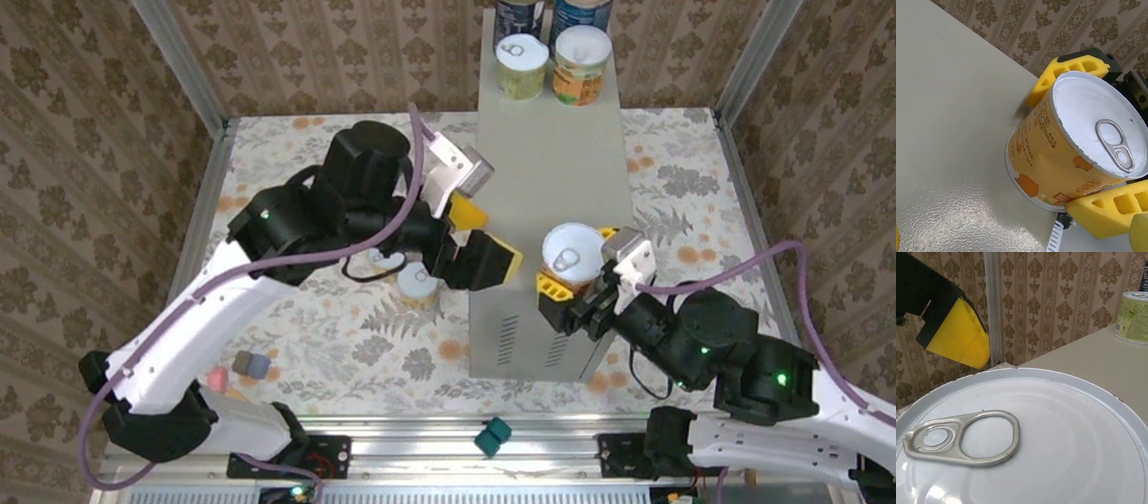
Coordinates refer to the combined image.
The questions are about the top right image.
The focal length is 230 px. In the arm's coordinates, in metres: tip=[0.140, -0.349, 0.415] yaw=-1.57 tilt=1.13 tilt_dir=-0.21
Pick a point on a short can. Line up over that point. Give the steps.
Short can: at (1052, 146)
Where the gripper would land: (978, 251)
Offset right in the picture: about 0.021 m
Offset up in the picture: about 0.044 m
Picture right, in the arm's axes = (cos(yaw), sin(yaw)) = (cos(-1.57), sin(-1.57)) = (0.001, -1.000)
Picture up, in the arm's axes = (-sin(yaw), cos(yaw)) = (1.000, 0.001)
Move = offset right * picture right + offset up * picture up = 0.021 * (0.001, -1.000) + 0.044 * (1.000, 0.001) = (0.044, -0.021) m
Target = tip + move = (0.140, -0.349) + (0.044, -0.021) = (0.184, -0.370) m
Length of the move = sqrt(0.044^2 + (-0.021)^2) = 0.049 m
Already lined up (within 0.02 m)? 0.049 >= 0.02, so no
